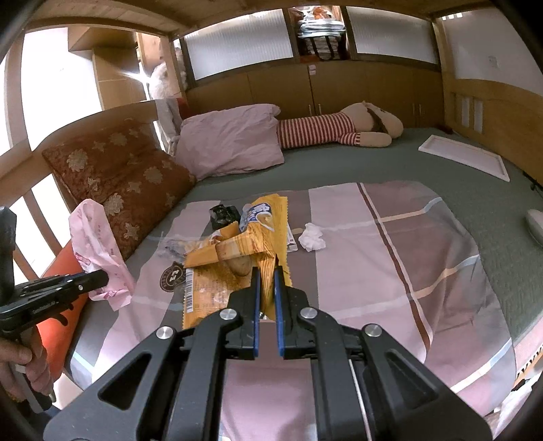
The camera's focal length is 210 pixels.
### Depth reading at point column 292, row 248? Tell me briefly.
About 401 millimetres.

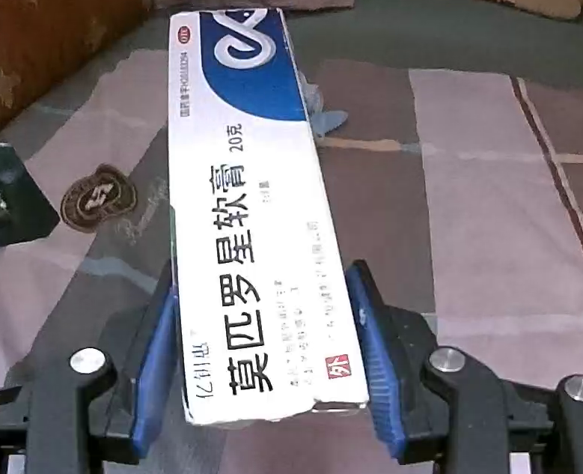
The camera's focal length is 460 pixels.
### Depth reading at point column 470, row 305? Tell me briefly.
About 316 millimetres.

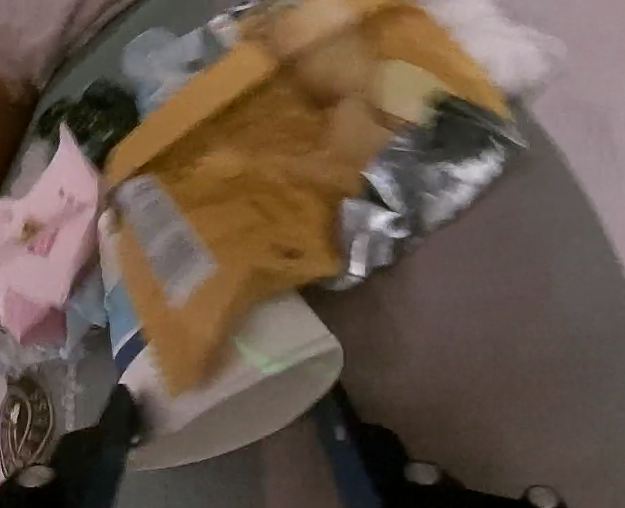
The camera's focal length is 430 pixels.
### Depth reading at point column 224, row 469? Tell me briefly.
About 129 millimetres.

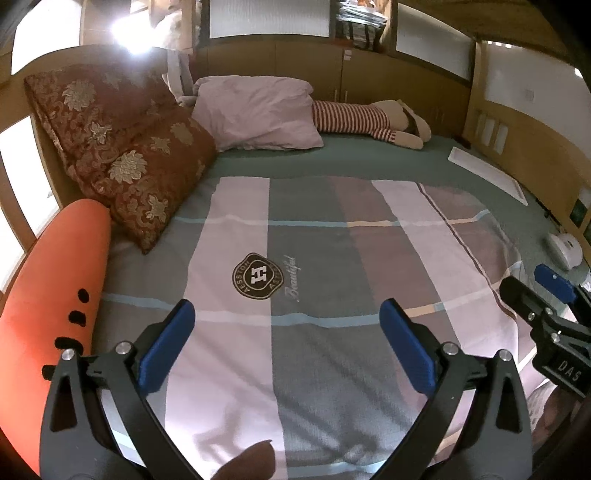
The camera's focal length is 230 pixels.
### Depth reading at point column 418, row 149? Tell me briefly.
About 870 millimetres.

